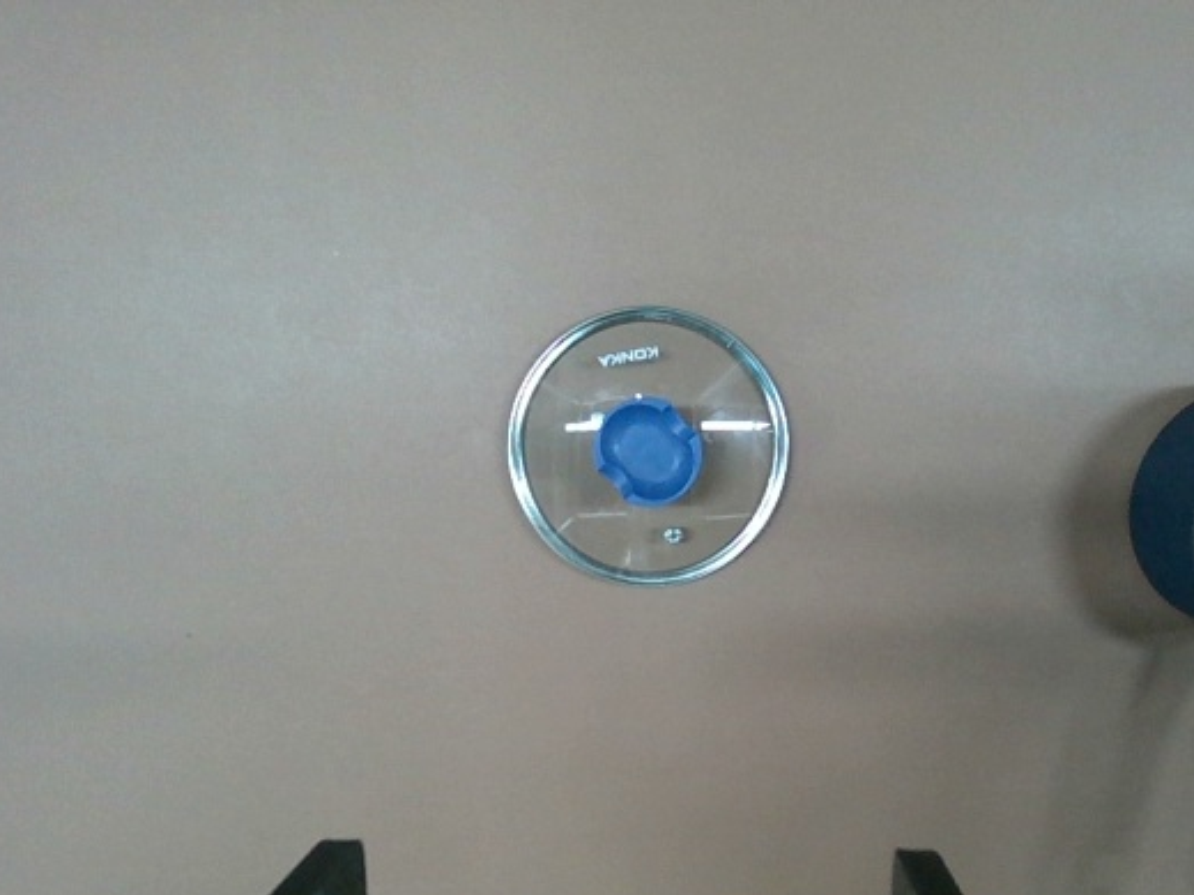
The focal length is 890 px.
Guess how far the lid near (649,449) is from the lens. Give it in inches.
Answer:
19.9 in
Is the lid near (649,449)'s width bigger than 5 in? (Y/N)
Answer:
Y
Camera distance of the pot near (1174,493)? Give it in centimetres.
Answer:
52.1 cm
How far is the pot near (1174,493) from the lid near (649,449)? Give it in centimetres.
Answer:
30.9 cm
